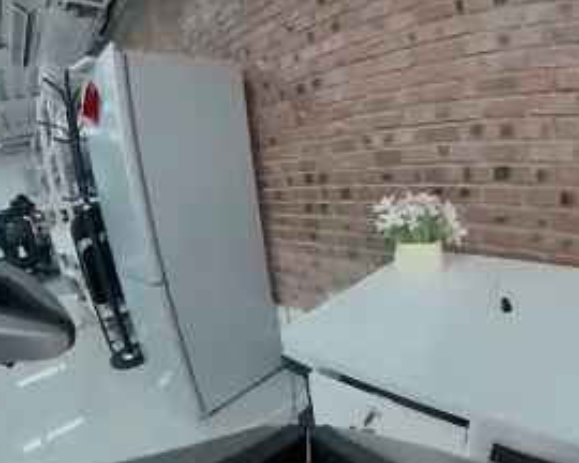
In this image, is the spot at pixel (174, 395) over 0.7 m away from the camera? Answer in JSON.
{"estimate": true}

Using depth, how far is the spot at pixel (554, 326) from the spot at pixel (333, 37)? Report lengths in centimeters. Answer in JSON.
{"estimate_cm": 113.1}

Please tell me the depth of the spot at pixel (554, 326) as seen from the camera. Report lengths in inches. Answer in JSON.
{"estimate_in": 18.0}

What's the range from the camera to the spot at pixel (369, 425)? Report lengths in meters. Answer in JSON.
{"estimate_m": 0.509}

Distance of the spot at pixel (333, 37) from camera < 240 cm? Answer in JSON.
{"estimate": true}

